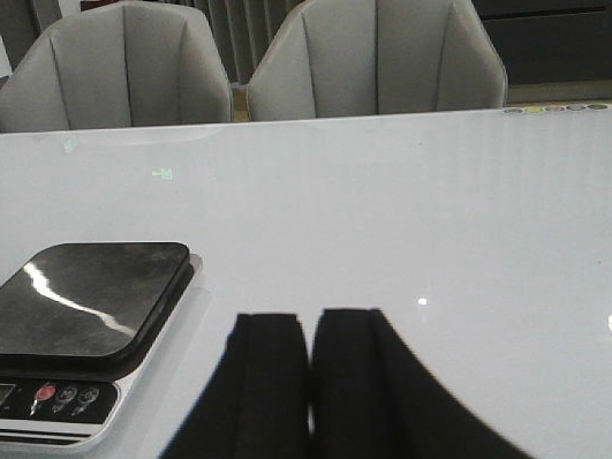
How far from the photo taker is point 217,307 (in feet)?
1.474

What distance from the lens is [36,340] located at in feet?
1.241

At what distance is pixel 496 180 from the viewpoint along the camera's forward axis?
0.607 meters

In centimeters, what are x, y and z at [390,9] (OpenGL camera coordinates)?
(16.1, 42.1, -107.4)

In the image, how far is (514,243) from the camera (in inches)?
19.42

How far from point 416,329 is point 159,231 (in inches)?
11.55

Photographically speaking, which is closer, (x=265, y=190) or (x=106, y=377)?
(x=106, y=377)

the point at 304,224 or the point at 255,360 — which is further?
the point at 304,224

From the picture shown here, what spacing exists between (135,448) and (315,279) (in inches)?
7.60

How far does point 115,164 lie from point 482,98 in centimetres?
60.9

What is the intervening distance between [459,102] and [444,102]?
0.036 m

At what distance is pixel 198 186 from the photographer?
0.674 m

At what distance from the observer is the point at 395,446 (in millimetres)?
86

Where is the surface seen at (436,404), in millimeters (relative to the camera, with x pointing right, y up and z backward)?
(20, -27, -89)

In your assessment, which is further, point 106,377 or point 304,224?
point 304,224

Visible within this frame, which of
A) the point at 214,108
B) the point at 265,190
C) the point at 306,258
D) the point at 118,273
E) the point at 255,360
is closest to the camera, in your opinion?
the point at 255,360

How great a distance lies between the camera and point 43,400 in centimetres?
34.7

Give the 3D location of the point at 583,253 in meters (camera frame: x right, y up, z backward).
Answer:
(0.227, -0.019, -0.473)

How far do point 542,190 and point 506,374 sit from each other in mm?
272

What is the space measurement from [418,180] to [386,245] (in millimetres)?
143

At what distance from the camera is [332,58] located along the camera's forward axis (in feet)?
3.604

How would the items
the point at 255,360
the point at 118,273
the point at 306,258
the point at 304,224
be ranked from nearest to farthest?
the point at 255,360 < the point at 118,273 < the point at 306,258 < the point at 304,224

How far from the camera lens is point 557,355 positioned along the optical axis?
14.70 inches
